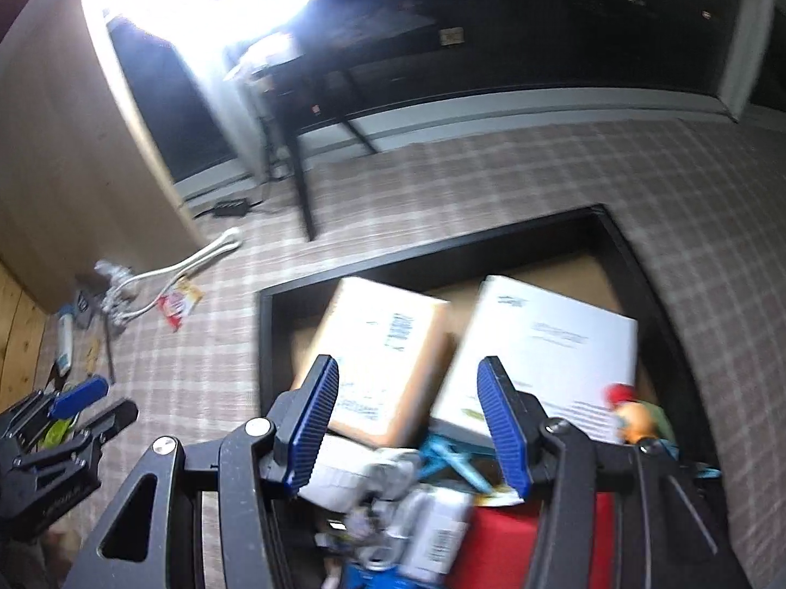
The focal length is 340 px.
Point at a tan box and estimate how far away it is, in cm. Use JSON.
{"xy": [385, 338], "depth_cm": 22.3}
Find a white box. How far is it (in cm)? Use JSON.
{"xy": [561, 348], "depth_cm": 20.0}
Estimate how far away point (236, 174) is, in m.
0.423
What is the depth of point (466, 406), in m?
0.180
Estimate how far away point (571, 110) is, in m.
0.402
